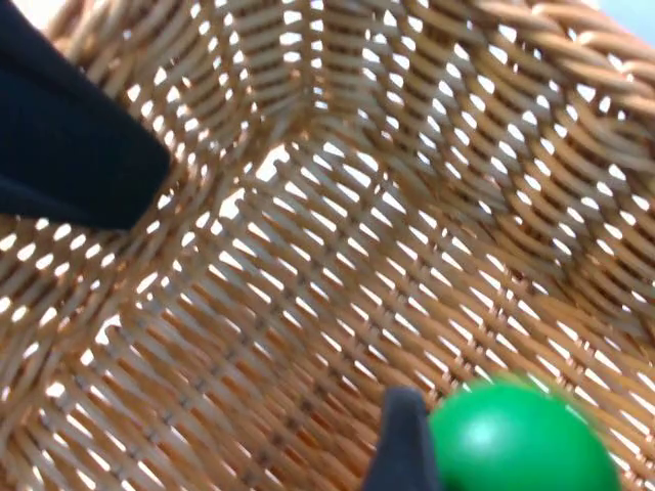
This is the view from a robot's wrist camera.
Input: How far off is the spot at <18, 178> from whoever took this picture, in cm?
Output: 12.7 centimetres
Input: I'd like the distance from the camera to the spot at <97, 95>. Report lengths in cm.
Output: 13.2 centimetres
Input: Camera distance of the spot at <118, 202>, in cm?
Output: 15.4 centimetres
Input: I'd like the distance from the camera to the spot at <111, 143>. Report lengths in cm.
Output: 14.1 centimetres
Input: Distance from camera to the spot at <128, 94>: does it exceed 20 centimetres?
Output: no
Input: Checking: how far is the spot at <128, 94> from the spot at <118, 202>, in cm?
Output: 2.6 centimetres
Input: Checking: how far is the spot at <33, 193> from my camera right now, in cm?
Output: 13.3 centimetres
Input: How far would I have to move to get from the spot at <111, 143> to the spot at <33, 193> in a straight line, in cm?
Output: 2.0 centimetres
